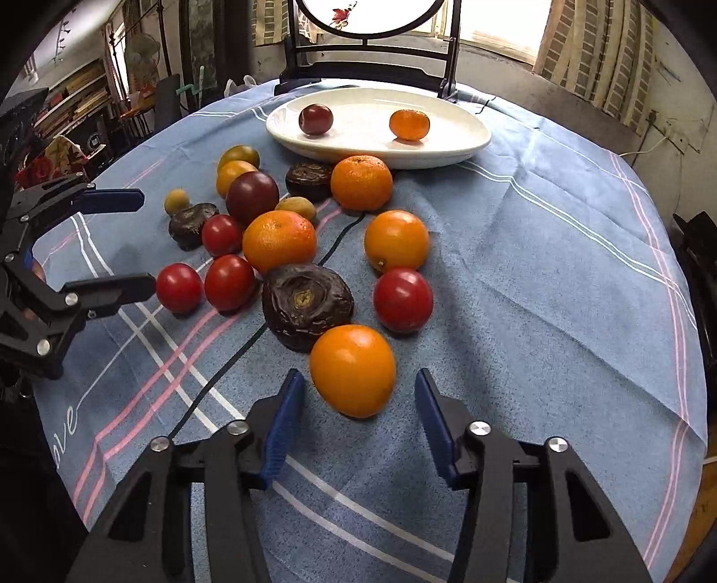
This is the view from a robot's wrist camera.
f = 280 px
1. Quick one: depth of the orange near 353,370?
That's 101 millimetres.
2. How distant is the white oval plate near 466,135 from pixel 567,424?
Straight line: 311 millimetres.
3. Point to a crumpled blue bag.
I can't spot any crumpled blue bag.
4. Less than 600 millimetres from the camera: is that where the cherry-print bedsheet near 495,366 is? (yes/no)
I can't see the cherry-print bedsheet here.
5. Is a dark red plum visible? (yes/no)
Yes
